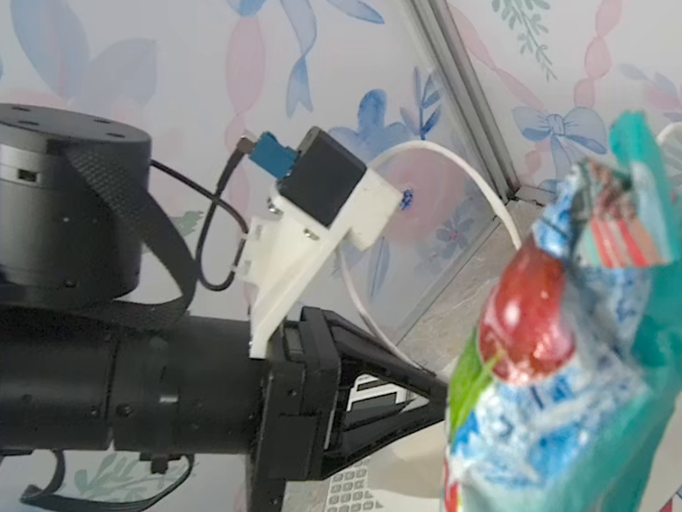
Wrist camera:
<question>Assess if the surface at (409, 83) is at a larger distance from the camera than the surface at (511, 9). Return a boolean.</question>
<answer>true</answer>
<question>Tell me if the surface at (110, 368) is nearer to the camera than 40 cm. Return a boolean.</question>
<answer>true</answer>
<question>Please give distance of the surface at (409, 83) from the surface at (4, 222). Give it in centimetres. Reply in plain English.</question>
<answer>The surface at (4, 222) lies at a distance from the surface at (409, 83) of about 57.8 cm.</answer>
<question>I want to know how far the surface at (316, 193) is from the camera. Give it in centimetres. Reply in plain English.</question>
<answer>The surface at (316, 193) is at a depth of 26.6 cm.</answer>
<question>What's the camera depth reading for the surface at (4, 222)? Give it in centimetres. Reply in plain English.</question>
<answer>The distance from the camera to the surface at (4, 222) is 23.8 cm.</answer>
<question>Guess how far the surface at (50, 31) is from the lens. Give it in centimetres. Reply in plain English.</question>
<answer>The camera is separated from the surface at (50, 31) by 55.0 cm.</answer>
